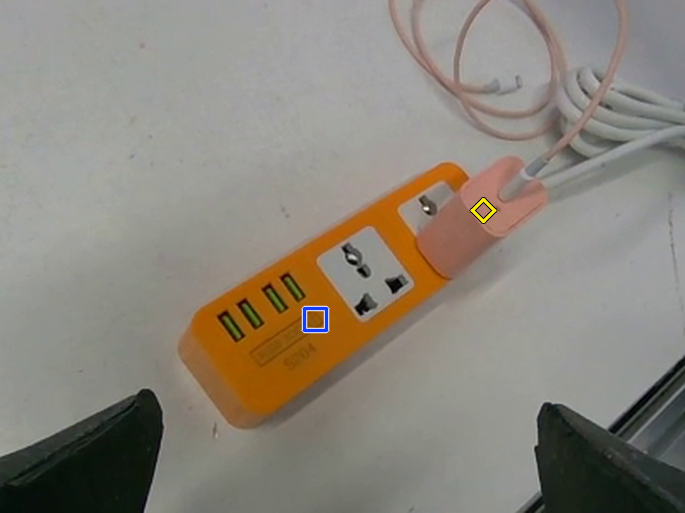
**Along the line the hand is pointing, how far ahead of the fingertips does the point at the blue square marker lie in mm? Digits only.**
95

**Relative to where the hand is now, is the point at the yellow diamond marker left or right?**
right

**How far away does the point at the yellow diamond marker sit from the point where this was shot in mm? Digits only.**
264

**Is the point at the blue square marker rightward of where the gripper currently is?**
nope

